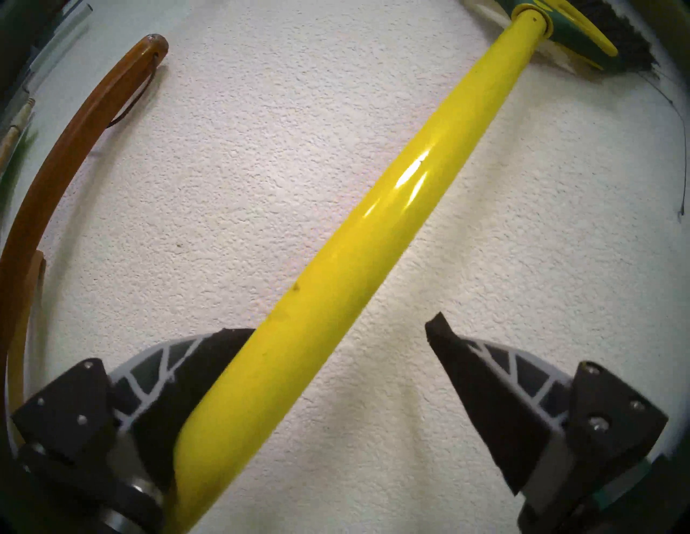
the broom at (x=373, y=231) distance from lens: 7.9 cm
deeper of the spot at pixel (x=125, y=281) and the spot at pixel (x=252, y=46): the spot at pixel (x=252, y=46)
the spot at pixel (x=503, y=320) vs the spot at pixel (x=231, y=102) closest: the spot at pixel (x=503, y=320)
